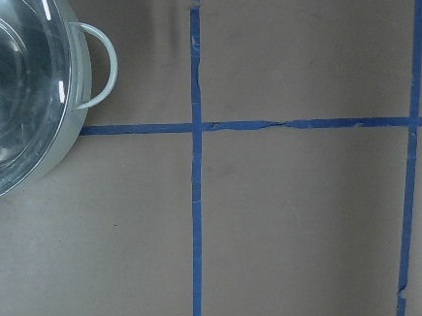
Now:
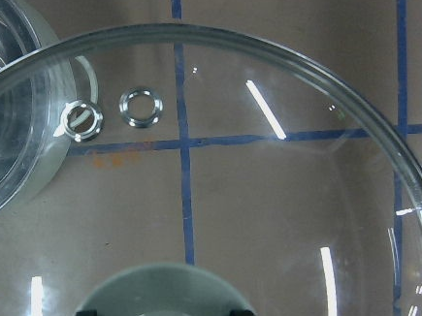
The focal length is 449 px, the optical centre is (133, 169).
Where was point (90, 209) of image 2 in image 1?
[100, 190]
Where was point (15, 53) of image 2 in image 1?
[31, 31]
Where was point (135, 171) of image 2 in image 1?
[146, 153]
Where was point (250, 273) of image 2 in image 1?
[257, 259]
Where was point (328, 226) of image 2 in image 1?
[336, 214]
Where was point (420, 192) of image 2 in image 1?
moved
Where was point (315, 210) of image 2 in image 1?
[324, 199]
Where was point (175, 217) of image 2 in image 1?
[184, 201]
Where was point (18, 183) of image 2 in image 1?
[35, 159]
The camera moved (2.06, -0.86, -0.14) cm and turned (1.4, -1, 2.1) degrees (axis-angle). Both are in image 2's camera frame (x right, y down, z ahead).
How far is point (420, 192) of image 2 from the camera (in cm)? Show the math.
In image 1: it moved, so can't triangulate
Depth by eye ≈ 20.3 cm
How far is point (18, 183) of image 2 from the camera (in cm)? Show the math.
In image 1: (35, 159)
Lens distortion: small
Corrected for the turn = (35, 159) rotated by (-1.4, 1, -2.1) degrees = (43, 173)
Parallax in x = 43 - 18 = 25 px
Pixels from centre = 43 - 133 = -90 px
Depth = (focal length · move right - pixels from centre · move ahead) / parallax = (449 · 2.06 - (-90) · (-0.14)) / 25 = (924.94 - 12.6) / 25 = 912.34 / 25 = 36.5 cm
